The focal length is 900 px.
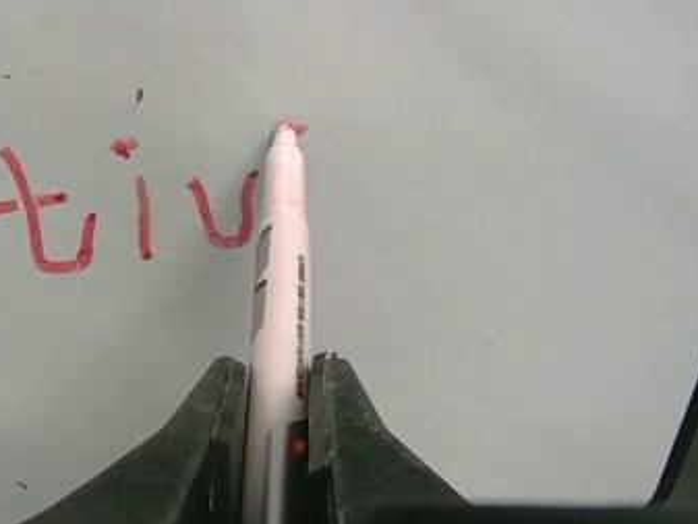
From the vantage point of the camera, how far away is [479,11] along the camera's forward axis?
183 millimetres

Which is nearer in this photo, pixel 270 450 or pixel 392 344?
pixel 270 450

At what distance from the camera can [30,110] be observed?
6.98 inches

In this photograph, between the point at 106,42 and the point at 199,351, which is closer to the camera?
the point at 106,42

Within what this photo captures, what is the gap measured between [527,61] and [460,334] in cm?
7.6

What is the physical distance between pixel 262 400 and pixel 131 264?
80mm

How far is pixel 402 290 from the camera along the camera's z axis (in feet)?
0.731

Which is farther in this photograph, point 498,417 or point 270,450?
point 498,417

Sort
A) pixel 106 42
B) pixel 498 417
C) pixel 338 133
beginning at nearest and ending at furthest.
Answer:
pixel 106 42 < pixel 338 133 < pixel 498 417

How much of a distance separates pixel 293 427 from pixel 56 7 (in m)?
0.092

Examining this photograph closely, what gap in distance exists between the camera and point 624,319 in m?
0.243

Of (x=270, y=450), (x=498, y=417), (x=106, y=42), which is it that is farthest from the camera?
(x=498, y=417)

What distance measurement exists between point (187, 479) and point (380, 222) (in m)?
0.123

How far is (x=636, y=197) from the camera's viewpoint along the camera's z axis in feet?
0.717

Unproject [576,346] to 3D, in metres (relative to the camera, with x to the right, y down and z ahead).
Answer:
(0.062, 0.023, 0.246)

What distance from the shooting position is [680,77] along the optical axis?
0.657 ft

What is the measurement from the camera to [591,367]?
0.253 meters

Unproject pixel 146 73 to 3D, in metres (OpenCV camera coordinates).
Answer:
(-0.040, -0.037, 0.178)

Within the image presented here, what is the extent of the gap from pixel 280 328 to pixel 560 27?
9.1 centimetres

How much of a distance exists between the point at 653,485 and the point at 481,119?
0.511 feet

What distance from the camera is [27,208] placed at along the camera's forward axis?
19.0 cm

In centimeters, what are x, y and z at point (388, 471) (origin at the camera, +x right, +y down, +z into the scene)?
(0.4, 2.2, 9.5)

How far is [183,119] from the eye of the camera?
185mm
